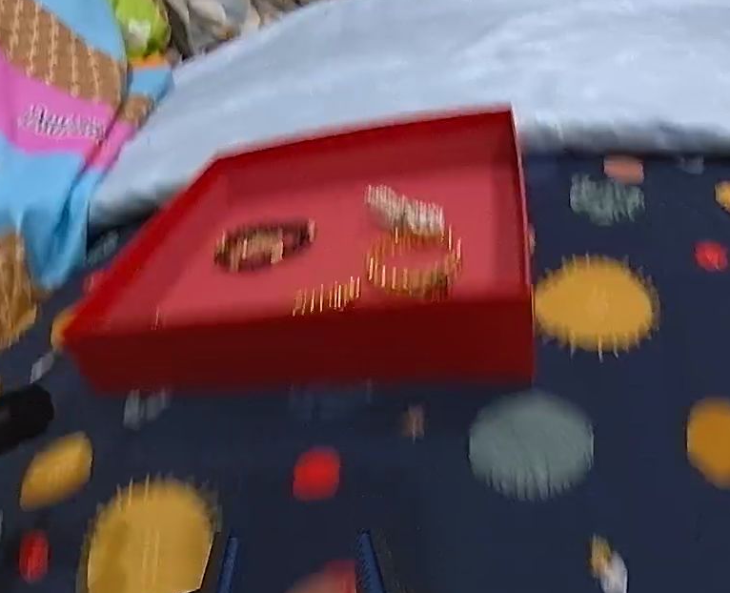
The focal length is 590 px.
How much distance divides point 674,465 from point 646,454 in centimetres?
1.2

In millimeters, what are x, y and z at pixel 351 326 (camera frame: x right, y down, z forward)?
(-6, 13, 247)

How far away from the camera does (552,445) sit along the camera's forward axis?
0.219 m

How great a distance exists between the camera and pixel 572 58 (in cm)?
56.1

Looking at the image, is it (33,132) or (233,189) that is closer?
(233,189)

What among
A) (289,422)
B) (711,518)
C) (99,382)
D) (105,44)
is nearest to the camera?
(711,518)

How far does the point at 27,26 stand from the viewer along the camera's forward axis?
0.671m

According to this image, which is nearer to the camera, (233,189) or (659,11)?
(233,189)

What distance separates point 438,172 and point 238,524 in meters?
0.312

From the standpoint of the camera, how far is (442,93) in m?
0.520

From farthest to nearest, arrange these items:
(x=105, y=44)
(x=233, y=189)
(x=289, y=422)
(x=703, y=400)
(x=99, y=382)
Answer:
(x=105, y=44) > (x=233, y=189) > (x=99, y=382) > (x=289, y=422) > (x=703, y=400)

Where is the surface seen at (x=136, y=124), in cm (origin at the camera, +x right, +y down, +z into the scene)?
(-27.7, -22.6, 68.5)

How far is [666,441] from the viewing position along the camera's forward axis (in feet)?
0.679

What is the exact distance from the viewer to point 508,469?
21.4cm

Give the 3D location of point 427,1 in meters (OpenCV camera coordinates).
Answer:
(0.125, -0.547, 0.990)

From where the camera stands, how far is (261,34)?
1.008 metres

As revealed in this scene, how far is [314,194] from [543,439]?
0.300 m

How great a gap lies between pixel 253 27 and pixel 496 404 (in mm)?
1188

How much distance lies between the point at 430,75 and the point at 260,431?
0.443 meters

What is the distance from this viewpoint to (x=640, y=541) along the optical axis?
176 mm

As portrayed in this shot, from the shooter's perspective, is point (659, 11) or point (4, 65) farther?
point (659, 11)

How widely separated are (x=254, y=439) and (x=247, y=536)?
0.053m

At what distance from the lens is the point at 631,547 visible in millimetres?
175
